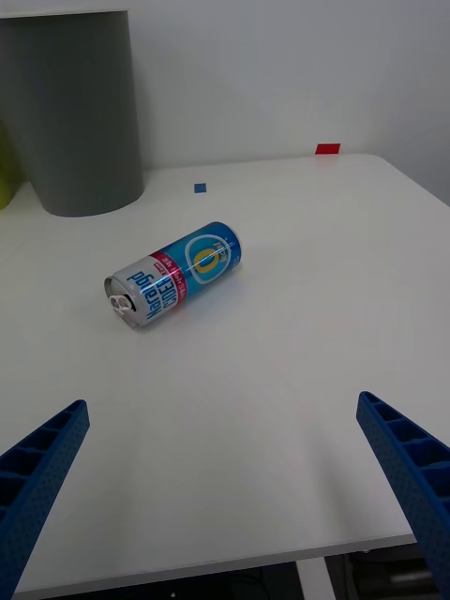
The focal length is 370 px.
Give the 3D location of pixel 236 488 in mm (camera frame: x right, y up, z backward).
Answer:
(9, -111, -219)

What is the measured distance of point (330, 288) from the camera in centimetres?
36.8

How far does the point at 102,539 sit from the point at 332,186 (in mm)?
535

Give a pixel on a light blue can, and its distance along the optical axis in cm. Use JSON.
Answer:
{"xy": [174, 273], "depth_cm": 32.5}

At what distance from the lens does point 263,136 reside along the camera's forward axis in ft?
2.131

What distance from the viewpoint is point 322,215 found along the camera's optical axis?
1.619 feet

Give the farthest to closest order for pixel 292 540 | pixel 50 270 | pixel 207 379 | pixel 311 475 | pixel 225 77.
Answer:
pixel 225 77 > pixel 50 270 > pixel 207 379 > pixel 311 475 > pixel 292 540

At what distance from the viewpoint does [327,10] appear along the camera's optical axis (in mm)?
542

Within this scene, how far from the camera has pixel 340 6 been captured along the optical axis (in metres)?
0.540

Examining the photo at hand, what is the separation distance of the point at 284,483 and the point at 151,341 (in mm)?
159

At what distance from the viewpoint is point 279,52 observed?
0.570 metres

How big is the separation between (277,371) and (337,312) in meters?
0.092

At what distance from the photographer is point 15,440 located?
0.250 meters

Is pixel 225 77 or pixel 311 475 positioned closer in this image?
pixel 311 475

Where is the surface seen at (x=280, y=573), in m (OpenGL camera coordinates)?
(0.032, -0.147, -0.198)

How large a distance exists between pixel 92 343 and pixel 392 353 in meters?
0.252

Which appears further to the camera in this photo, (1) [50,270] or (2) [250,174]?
(2) [250,174]

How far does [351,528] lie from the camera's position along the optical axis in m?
0.199
